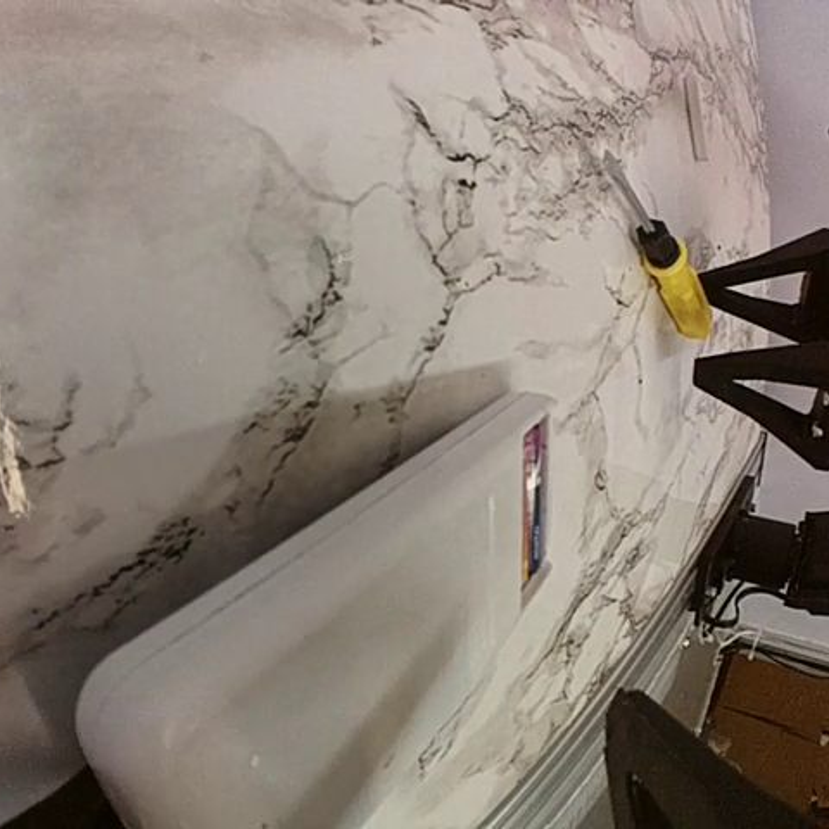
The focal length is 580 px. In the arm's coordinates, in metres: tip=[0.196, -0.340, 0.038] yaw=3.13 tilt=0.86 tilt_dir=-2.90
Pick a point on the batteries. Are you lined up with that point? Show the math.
Batteries: pixel (534, 498)
Spot straight below the gripper: (391, 723)
Error right in the image ≈ 0.063 m
Error up in the image ≈ 0.023 m
Image right, in the arm's axes = (cos(yaw), sin(yaw)) = (cos(3.13), sin(3.13)) = (-1.000, 0.012)
Image up, in the arm's axes = (-sin(yaw), cos(yaw)) = (-0.012, -1.000)
Move = error right × image right + error up × image up = 0.063 × (-1.000, 0.012) + 0.023 × (-0.012, -1.000) = (-0.063, -0.022) m
Goal = tip + move = (0.196, -0.340) + (-0.063, -0.022) = (0.133, -0.362) m
Length of the move = √((-0.063)² + (-0.022)²) = 0.067 m
Lined up (within 0.02 m)? 0.067 ≥ 0.02, so no
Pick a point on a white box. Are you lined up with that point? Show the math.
White box: pixel (354, 641)
Spot straight below the gripper: (391, 723)
Error right in the image ≈ -0.009 m
Error up in the image ≈ 0.024 m
Image right, in the arm's axes = (cos(yaw), sin(yaw)) = (cos(3.13), sin(3.13)) = (-1.000, 0.012)
Image up, in the arm's axes = (-sin(yaw), cos(yaw)) = (-0.012, -1.000)
Move = error right × image right + error up × image up = -0.009 × (-1.000, 0.012) + 0.024 × (-0.012, -1.000) = (0.009, -0.024) m
Goal = tip + move = (0.196, -0.340) + (0.009, -0.024) = (0.205, -0.364) m
Length of the move = √(0.009² + (-0.024)²) = 0.026 m
Lined up (within 0.02 m)? 0.026 ≥ 0.02, so no
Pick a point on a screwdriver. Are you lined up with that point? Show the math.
Screwdriver: pixel (676, 287)
Spot straight below the gripper: (391, 723)
Error right in the image ≈ 0.198 m
Error up in the image ≈ 0.077 m
Image right, in the arm's axes = (cos(yaw), sin(yaw)) = (cos(3.13), sin(3.13)) = (-1.000, 0.012)
Image up, in the arm's axes = (-sin(yaw), cos(yaw)) = (-0.012, -1.000)
Move = error right × image right + error up × image up = 0.198 × (-1.000, 0.012) + 0.077 × (-0.012, -1.000) = (-0.199, -0.075) m
Goal = tip + move = (0.196, -0.340) + (-0.199, -0.075) = (-0.003, -0.415) m
Length of the move = √((-0.199)² + (-0.075)²) = 0.213 m
Lined up (within 0.02 m)? 0.213 ≥ 0.02, so no
